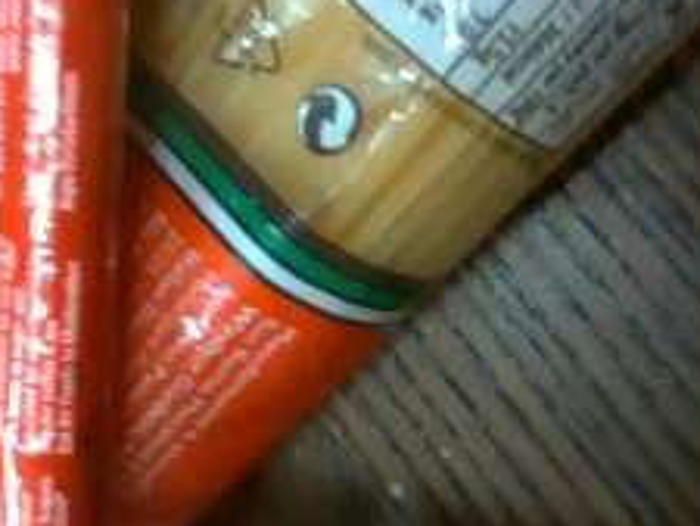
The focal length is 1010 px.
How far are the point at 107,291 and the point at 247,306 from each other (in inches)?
0.47

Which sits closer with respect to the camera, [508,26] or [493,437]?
[508,26]

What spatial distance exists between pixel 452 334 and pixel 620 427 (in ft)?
0.059

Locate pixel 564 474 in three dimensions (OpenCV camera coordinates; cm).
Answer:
(2.1, 2.1, 10.9)

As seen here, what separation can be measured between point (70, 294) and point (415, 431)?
0.152 ft

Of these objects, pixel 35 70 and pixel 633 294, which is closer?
pixel 35 70

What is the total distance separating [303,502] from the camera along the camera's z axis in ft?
0.388

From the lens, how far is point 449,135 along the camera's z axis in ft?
0.270

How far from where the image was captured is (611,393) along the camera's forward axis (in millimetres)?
106

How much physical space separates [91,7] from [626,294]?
0.057 metres

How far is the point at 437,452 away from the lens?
0.112m

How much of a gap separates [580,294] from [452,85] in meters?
0.034

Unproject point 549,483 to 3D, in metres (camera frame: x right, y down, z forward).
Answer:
(0.019, 0.023, 0.109)

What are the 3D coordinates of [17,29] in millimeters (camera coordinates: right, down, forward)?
(-26, -19, 78)

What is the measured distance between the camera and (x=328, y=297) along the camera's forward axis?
8.8 centimetres

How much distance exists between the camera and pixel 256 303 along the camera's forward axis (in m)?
0.087

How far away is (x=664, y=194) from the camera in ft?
0.338

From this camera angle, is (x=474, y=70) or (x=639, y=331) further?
(x=639, y=331)

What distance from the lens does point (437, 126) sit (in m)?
0.082

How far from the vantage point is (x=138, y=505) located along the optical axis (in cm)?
9.6
